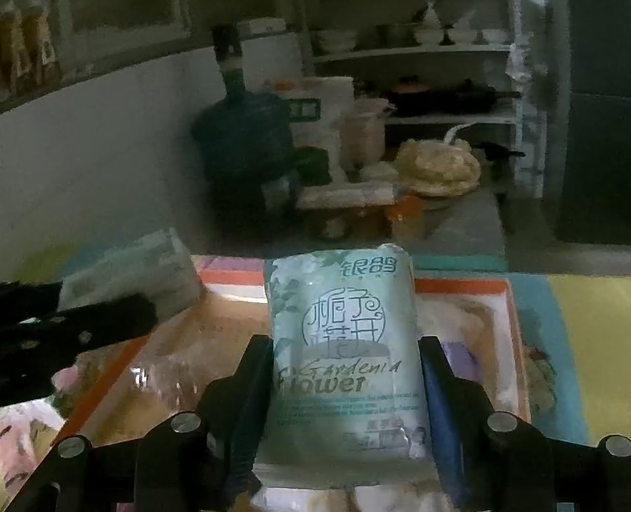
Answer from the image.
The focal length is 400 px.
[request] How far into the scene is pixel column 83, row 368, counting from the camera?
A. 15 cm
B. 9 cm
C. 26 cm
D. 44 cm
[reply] C.
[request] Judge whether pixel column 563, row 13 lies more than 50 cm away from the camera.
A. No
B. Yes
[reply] B.
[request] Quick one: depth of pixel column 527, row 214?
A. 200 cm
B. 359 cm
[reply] A.
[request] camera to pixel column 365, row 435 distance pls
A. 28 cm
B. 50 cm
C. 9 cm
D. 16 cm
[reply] C.
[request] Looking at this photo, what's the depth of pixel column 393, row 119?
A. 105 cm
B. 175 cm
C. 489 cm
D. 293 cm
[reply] B.
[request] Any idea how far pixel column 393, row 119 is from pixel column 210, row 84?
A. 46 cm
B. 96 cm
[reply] B.
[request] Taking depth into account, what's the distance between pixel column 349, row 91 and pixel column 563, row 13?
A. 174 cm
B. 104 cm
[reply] B.
